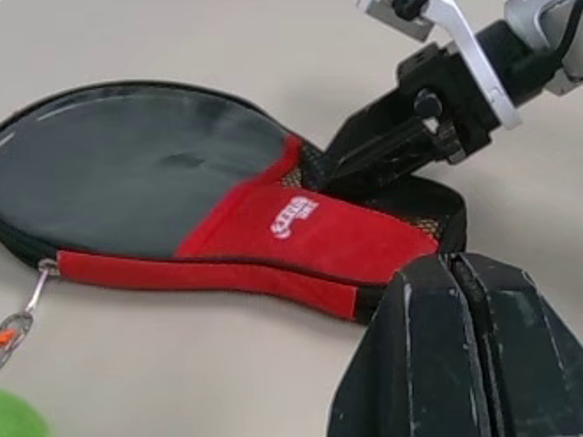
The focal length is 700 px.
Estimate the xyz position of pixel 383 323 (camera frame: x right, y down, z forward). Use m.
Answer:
(0.010, 0.012, 0.078)

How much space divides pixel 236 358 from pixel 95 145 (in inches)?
7.44

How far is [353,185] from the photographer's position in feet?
1.253

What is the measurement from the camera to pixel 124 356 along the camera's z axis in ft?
1.023

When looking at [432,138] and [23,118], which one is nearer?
[432,138]

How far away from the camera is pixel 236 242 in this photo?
351mm

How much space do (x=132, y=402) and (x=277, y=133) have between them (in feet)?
0.654

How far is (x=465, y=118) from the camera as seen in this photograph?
345 mm

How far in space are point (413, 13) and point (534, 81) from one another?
0.071 metres

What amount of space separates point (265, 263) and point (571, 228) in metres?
0.174

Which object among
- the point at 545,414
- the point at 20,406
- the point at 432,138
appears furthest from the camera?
the point at 432,138

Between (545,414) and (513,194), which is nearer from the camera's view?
(545,414)

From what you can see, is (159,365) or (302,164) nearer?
(159,365)

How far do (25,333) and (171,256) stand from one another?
71 mm

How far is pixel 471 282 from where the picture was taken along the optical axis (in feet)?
0.265

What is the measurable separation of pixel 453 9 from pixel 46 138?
254 millimetres

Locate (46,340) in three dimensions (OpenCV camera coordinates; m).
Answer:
(-0.106, 0.054, 0.321)

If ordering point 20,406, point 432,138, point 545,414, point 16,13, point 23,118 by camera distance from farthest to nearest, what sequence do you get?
1. point 16,13
2. point 23,118
3. point 432,138
4. point 20,406
5. point 545,414

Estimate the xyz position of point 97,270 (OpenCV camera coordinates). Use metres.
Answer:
(-0.089, 0.025, 0.342)

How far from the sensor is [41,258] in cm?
35.2

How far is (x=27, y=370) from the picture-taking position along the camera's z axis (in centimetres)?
30.7

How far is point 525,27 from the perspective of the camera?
33.9 cm

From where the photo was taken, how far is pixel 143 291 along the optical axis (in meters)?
0.344
